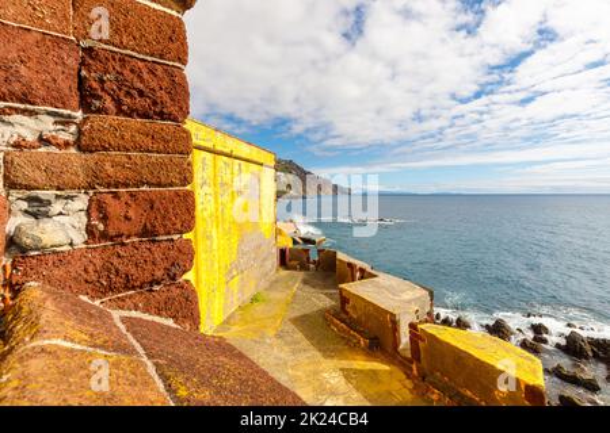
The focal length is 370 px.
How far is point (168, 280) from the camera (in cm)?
221.8
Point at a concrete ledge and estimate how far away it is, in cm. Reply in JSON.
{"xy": [476, 367], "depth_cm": 373.0}
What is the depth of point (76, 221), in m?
1.990
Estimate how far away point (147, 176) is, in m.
2.118
